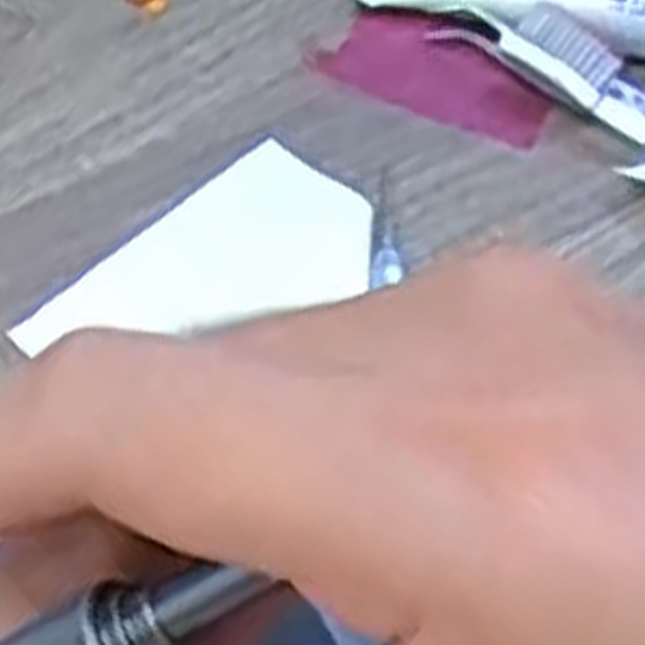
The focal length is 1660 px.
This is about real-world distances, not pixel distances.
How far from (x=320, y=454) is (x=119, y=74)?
300 millimetres

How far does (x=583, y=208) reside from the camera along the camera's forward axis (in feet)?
1.456

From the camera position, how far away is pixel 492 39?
466 millimetres

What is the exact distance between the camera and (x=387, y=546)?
0.585 ft

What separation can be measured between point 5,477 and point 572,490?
0.209 ft

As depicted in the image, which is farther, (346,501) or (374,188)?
(374,188)

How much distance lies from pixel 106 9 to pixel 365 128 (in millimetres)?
86

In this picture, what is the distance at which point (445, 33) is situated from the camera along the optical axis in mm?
476

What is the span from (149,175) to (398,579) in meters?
0.277

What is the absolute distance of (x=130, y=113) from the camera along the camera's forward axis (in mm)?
455

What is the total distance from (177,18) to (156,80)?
2.6 centimetres

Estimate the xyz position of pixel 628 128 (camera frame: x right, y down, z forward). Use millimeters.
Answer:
(82, -52, 450)

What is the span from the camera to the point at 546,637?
0.575 feet

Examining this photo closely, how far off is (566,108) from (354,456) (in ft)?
0.956

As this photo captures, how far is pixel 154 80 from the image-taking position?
462 millimetres

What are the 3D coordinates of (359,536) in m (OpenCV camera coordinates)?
(0.004, 0.022, 0.179)

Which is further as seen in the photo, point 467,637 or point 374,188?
point 374,188

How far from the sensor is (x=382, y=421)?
0.589 feet

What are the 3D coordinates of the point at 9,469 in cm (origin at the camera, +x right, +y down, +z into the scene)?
(-3.6, 1.7, 19.0)

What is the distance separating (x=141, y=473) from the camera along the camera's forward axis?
184 millimetres
